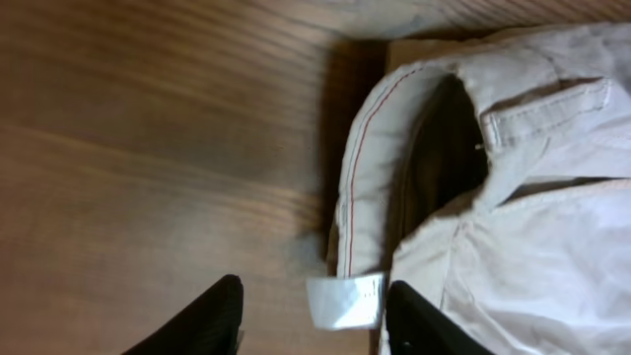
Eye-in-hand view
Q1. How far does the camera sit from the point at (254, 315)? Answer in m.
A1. 0.246

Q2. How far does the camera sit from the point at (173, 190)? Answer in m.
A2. 0.195

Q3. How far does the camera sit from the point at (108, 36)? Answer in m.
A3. 0.157

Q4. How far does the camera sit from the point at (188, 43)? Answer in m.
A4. 0.164

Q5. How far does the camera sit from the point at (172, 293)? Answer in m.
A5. 0.226

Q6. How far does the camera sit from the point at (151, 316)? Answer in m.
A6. 0.232

